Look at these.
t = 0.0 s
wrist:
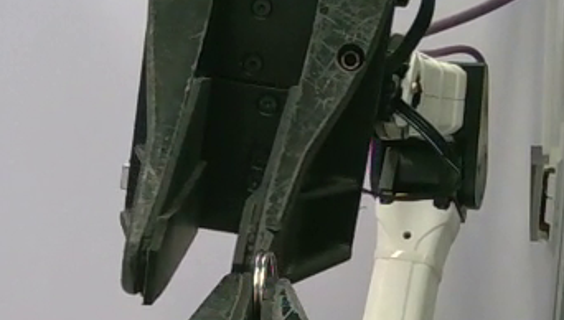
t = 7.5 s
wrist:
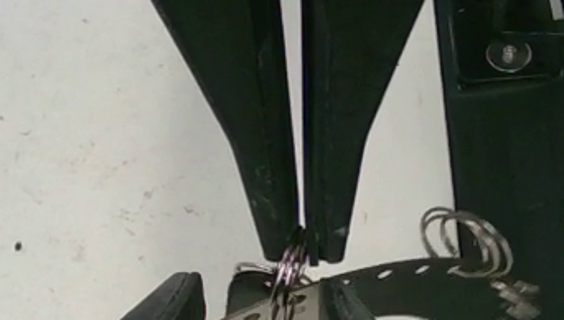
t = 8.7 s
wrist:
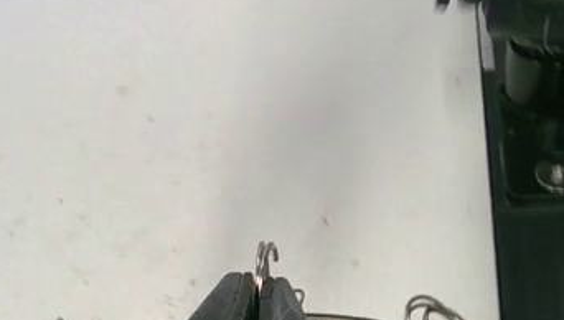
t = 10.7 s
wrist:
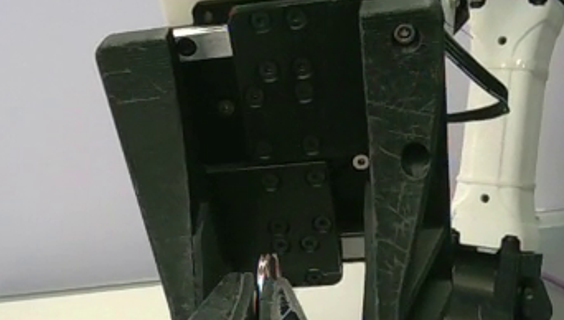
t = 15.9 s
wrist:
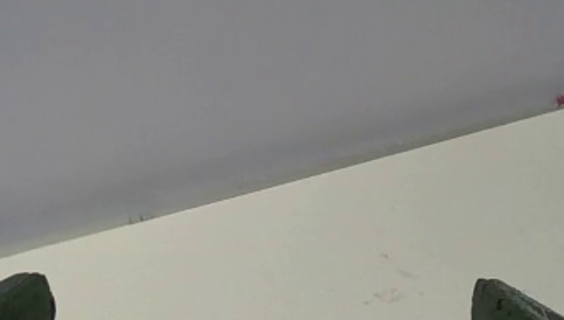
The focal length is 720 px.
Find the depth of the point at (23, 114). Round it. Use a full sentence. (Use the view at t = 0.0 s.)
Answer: The point at (23, 114) has a depth from the camera of 83 cm.
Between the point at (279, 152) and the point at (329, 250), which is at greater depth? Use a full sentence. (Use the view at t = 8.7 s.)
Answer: Comparing the point at (279, 152) with the point at (329, 250), the object at greater depth is the point at (279, 152).
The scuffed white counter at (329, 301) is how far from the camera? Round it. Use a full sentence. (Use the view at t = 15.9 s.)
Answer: The range from the camera to the scuffed white counter at (329, 301) is 62 cm.
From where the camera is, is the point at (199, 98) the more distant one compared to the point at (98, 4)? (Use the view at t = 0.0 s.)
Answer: nope
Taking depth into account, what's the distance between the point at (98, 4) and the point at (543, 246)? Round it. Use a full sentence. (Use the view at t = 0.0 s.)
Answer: Taking depth into account, the point at (98, 4) and the point at (543, 246) are 59 cm apart.
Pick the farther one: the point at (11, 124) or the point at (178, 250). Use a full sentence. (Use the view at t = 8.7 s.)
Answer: Measured from the camera, the farther of the point at (11, 124) and the point at (178, 250) is the point at (11, 124).
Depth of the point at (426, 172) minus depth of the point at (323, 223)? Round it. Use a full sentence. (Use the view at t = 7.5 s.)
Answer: From the camera, the point at (426, 172) is more distant than the point at (323, 223) by 32 cm.
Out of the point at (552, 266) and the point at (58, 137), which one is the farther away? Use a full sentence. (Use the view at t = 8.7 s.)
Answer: Comparing how far the point at (552, 266) and the point at (58, 137) are from the camera, the farther is the point at (58, 137).
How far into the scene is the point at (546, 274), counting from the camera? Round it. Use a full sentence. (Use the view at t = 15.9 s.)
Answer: In camera coordinates, the point at (546, 274) has a depth of 64 cm.
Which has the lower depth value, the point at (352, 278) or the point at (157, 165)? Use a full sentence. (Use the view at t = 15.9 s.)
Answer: Comparing the point at (352, 278) with the point at (157, 165), the nearer to the camera is the point at (352, 278).
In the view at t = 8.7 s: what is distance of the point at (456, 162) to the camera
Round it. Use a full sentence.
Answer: The point at (456, 162) is at a depth of 54 cm.
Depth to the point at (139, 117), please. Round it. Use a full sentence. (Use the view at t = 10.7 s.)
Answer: The point at (139, 117) is at a depth of 20 cm.
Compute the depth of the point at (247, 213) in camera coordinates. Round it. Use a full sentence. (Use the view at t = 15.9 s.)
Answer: The depth at the point at (247, 213) is 75 cm.
